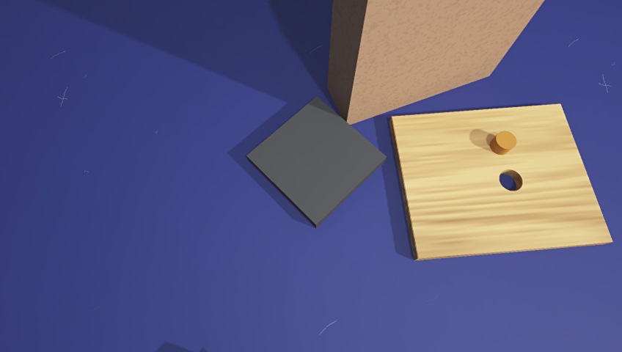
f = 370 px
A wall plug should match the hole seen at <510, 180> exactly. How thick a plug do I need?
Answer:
0.6 inches
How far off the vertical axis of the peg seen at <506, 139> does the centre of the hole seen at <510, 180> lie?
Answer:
1.0 inches
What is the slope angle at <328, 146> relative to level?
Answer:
0°
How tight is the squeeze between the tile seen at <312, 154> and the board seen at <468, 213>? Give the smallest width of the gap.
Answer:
0.3 inches
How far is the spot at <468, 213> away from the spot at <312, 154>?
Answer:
4.2 inches
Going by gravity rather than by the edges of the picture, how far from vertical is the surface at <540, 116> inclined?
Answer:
90°
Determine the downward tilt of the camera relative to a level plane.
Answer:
69°
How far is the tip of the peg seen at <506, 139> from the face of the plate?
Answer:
0.4 inches
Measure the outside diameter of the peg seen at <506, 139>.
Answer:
0.5 inches
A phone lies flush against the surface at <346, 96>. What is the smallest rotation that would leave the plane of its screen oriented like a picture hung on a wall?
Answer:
0°
